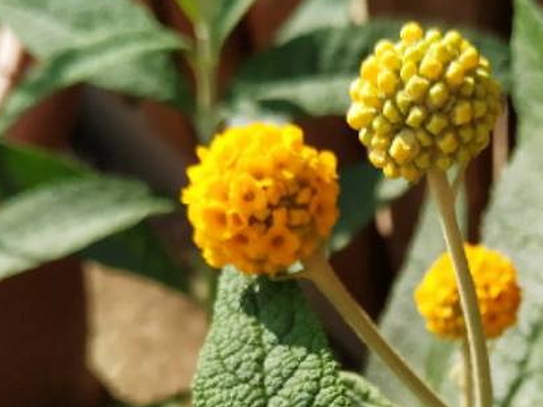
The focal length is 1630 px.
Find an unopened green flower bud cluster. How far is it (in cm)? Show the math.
Pixel: (424, 102)
Edges: (369, 158), (475, 48)
Size in pixels = √((475 − 369)² + (158 − 48)²) = 153 px
True size ≈ 1.4 cm
Depth = focal length × true size / size in pixels = 1630 × 1.4 / 153 = 14.9 cm
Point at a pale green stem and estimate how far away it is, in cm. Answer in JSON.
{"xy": [467, 311], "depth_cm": 15.9}
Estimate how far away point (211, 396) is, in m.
0.17
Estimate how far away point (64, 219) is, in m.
0.24
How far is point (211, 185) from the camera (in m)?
0.16
